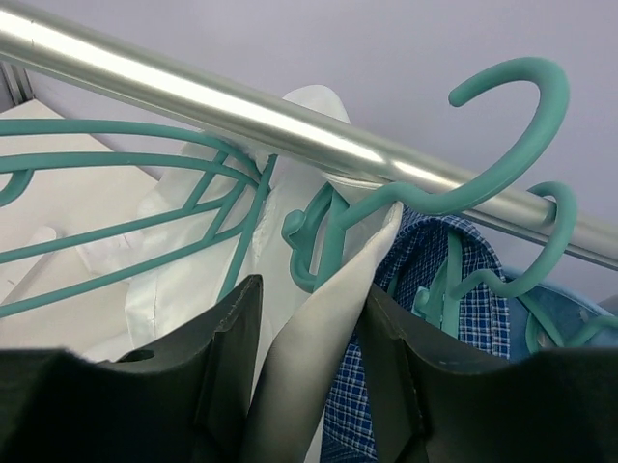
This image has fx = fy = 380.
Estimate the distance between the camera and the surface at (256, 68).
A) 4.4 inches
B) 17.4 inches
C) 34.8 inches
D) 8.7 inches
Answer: B)
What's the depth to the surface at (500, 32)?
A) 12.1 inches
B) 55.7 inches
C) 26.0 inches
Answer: A)
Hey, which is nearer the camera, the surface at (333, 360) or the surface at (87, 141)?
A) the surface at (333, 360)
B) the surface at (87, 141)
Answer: A)
